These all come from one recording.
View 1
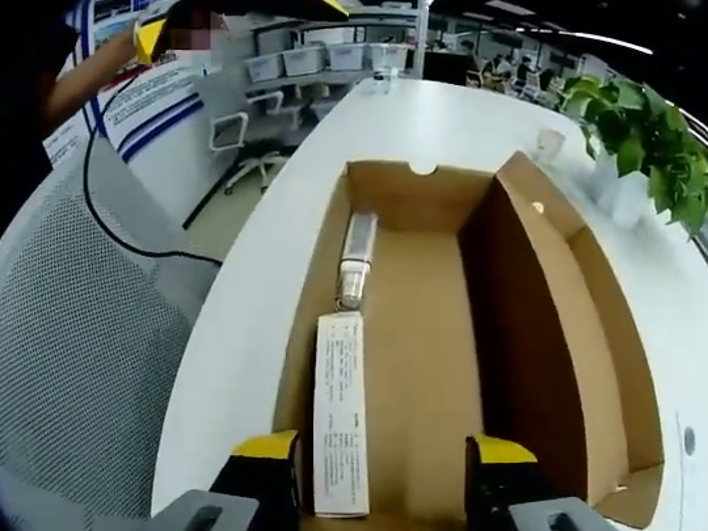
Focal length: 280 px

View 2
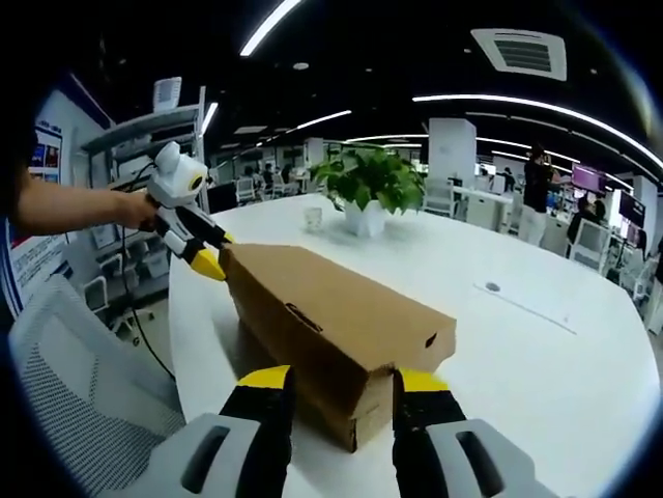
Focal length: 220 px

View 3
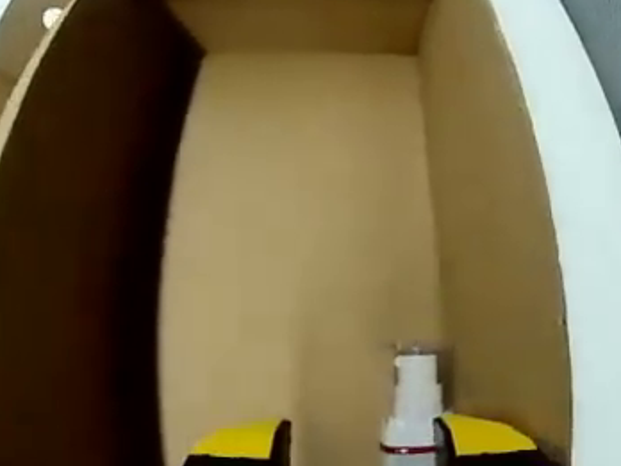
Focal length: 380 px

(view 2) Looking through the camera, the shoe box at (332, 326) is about 5 inches away.
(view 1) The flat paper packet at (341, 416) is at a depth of 5 inches.
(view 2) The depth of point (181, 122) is 58 inches.
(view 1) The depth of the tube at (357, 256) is 10 inches.
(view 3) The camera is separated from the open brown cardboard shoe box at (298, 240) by 7 inches.
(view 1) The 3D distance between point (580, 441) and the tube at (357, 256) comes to 9 inches.
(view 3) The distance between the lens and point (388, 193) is 7 inches.
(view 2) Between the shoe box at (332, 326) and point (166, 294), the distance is 96 inches.
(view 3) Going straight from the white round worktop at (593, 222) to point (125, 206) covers 10 inches.
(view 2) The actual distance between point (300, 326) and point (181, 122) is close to 104 inches.
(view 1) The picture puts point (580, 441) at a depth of 3 inches.
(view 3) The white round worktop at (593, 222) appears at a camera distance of 7 inches.
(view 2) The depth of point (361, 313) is 6 inches.
